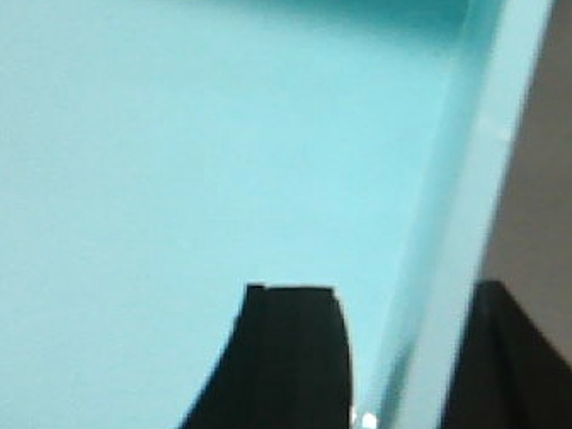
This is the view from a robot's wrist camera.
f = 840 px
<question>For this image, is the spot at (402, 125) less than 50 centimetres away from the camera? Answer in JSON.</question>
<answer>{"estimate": true}</answer>
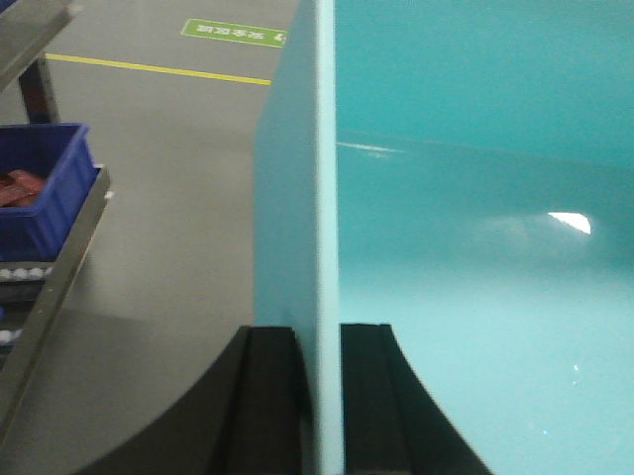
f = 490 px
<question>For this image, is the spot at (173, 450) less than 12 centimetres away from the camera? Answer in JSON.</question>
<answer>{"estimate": true}</answer>
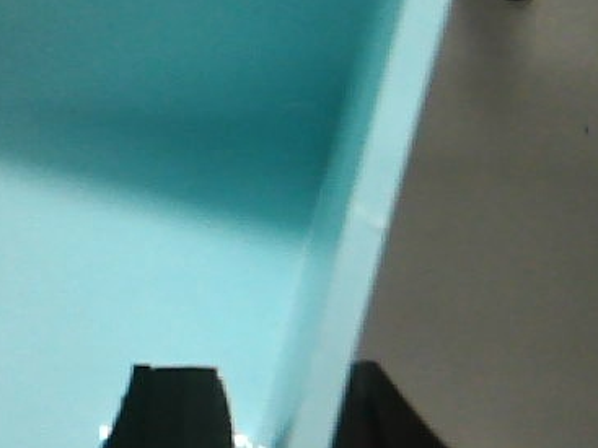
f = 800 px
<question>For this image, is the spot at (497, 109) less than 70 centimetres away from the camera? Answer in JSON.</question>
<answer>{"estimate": false}</answer>
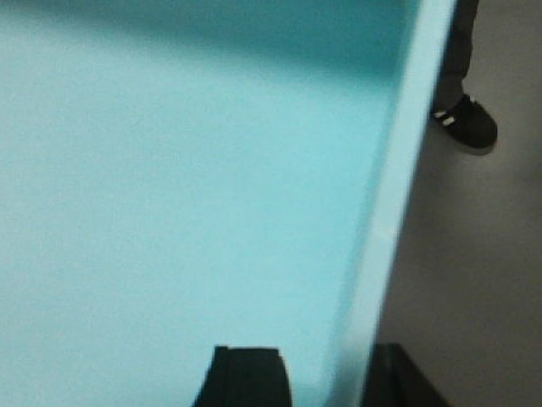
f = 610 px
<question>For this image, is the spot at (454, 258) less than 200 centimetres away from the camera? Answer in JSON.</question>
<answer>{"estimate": true}</answer>
